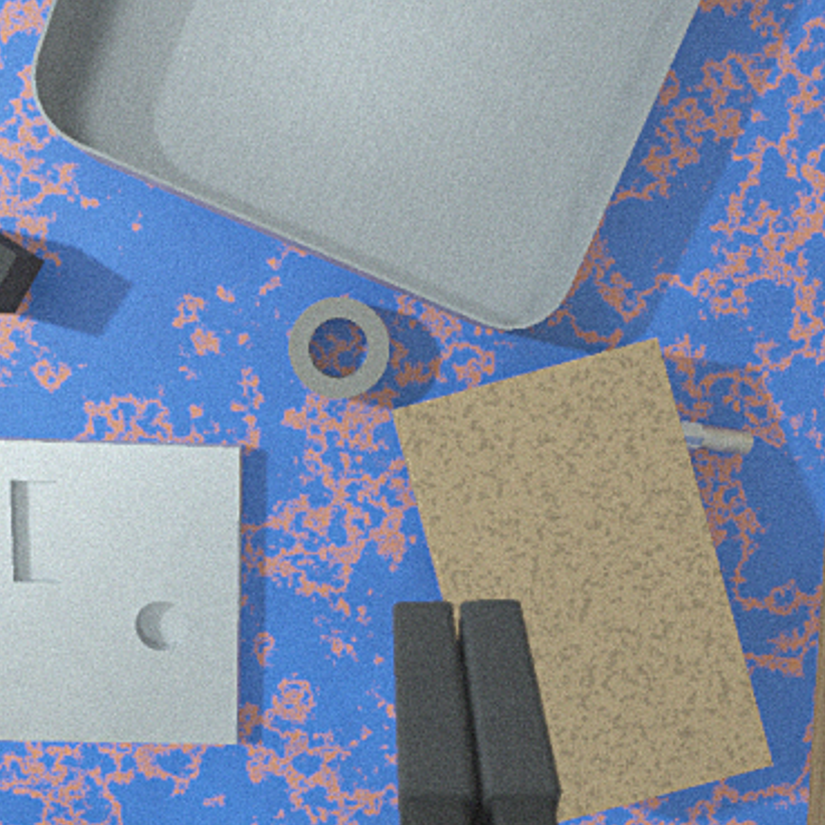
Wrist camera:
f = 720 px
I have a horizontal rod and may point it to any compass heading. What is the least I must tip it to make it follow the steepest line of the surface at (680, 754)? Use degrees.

About 8°.

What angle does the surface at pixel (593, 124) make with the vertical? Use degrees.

About 90°.

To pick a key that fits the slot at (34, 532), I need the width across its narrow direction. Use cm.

About 2.6 cm.

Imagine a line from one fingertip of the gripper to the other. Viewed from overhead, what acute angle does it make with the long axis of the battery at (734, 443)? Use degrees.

About 10°.

